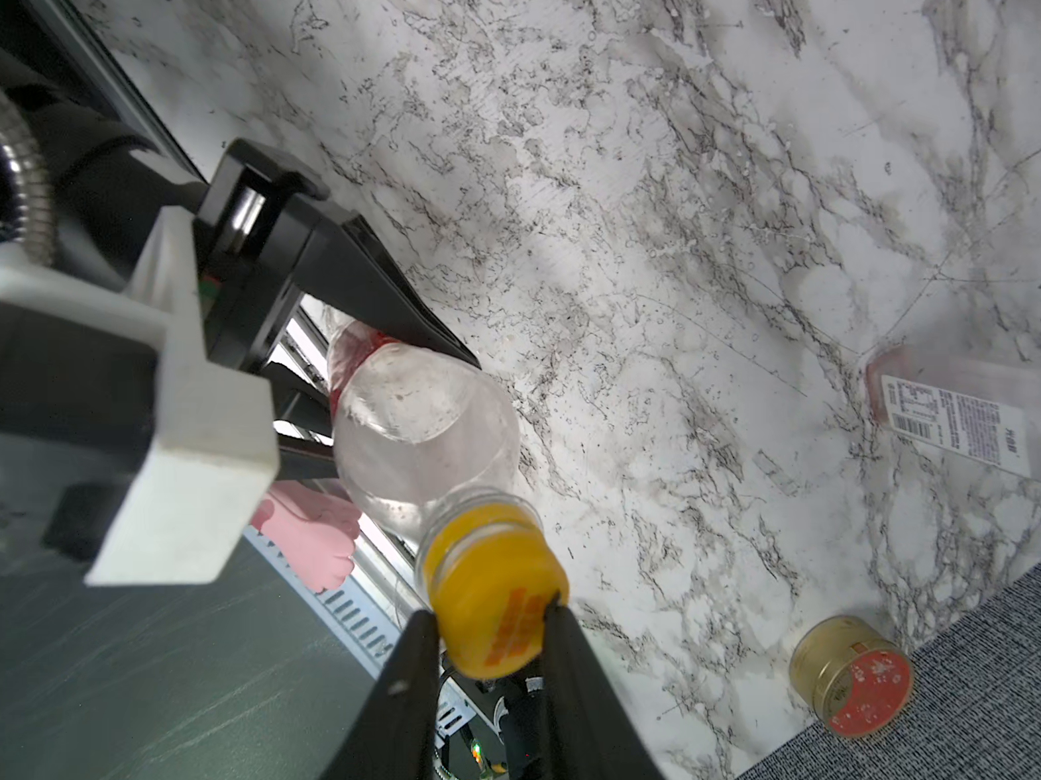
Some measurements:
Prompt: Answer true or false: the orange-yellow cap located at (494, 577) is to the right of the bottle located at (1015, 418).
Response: false

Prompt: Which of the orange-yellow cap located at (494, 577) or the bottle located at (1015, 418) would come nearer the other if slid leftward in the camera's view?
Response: the bottle

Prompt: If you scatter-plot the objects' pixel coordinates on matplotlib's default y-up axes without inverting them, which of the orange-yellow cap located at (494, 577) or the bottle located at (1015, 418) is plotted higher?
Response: the orange-yellow cap

